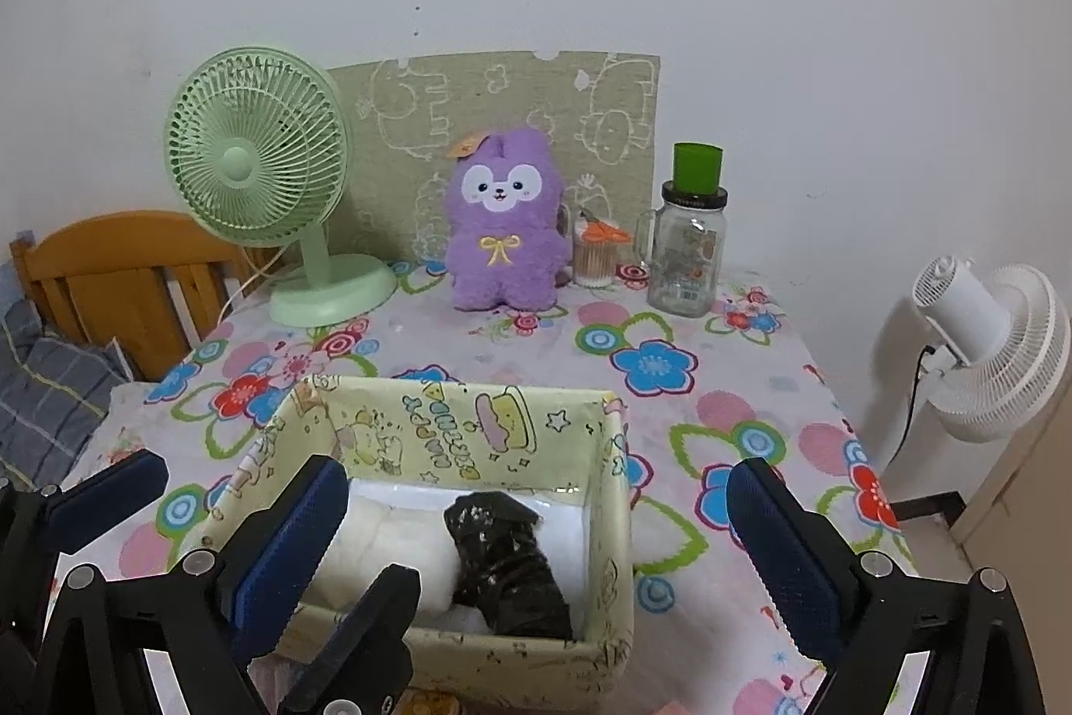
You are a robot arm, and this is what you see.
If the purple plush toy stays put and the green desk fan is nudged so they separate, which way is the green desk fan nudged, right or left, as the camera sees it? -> left
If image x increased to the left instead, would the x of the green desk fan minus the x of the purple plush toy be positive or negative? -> positive
